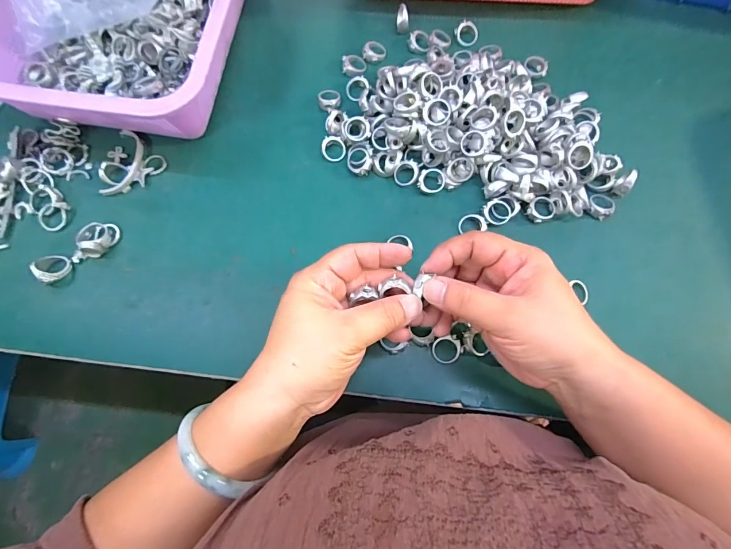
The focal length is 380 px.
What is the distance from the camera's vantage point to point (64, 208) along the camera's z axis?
31.5cm

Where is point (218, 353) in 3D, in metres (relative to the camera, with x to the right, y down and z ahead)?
(-0.117, 0.063, 0.296)

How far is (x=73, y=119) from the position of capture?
0.329m

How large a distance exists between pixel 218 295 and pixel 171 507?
15.0cm

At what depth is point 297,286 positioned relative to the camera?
23.1cm

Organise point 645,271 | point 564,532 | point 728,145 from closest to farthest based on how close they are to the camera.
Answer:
1. point 564,532
2. point 645,271
3. point 728,145

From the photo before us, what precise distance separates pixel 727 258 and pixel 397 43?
35.3cm

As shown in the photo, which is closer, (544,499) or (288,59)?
(544,499)

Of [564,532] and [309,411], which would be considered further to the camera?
[309,411]

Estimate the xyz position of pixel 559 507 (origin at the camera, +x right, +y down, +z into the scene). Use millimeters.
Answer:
(87, 105, 172)

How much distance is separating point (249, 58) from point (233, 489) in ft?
1.200

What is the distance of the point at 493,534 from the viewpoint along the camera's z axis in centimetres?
16.3

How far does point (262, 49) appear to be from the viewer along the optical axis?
0.366 meters

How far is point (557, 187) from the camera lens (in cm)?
32.7

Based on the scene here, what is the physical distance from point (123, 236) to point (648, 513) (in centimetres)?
38.7

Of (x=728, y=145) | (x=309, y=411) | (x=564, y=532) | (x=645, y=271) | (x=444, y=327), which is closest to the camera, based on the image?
(x=564, y=532)

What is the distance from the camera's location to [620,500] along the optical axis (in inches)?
6.96

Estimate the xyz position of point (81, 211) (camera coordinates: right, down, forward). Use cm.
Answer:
(-24.7, -5.4, 31.9)

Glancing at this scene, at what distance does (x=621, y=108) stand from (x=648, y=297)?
0.182 meters

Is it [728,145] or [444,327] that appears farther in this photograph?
[728,145]

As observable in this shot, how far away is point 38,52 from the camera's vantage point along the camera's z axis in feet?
1.102

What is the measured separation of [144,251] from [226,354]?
11.4cm

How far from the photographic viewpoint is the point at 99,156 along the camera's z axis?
1.097 feet
